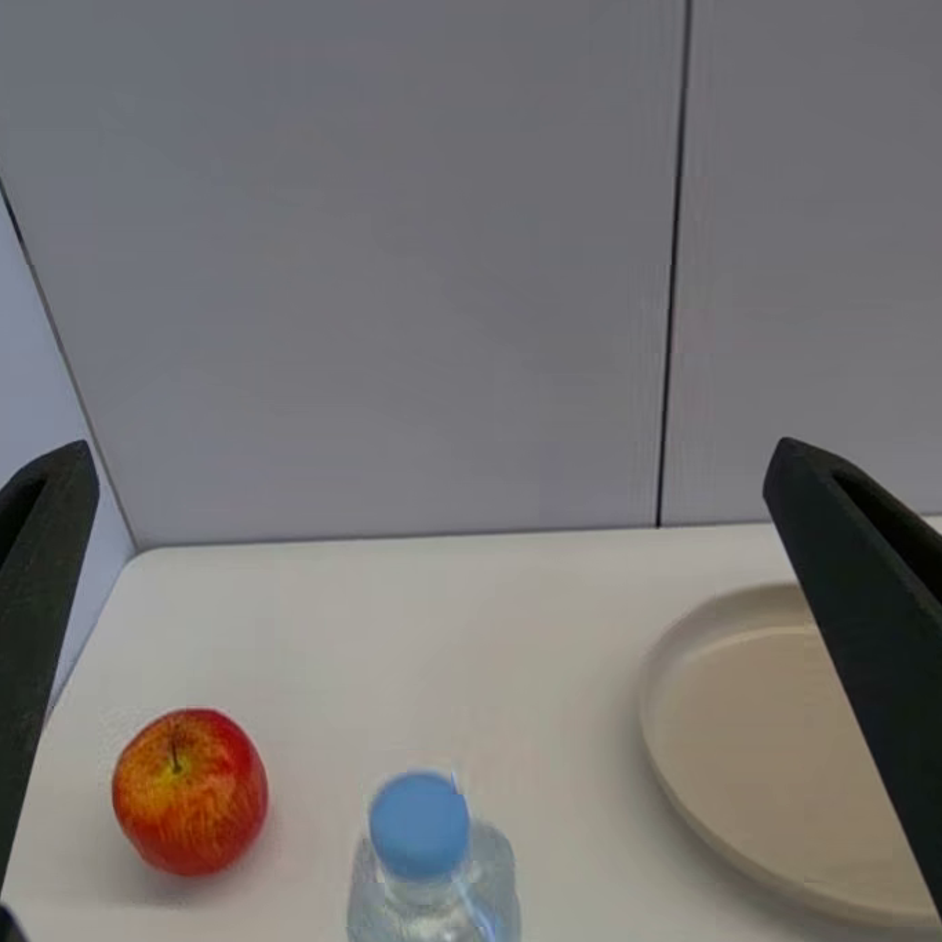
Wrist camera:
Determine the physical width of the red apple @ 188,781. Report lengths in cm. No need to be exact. 7 centimeters, roughly.
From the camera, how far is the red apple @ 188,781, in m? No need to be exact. I'd say 0.44 meters.
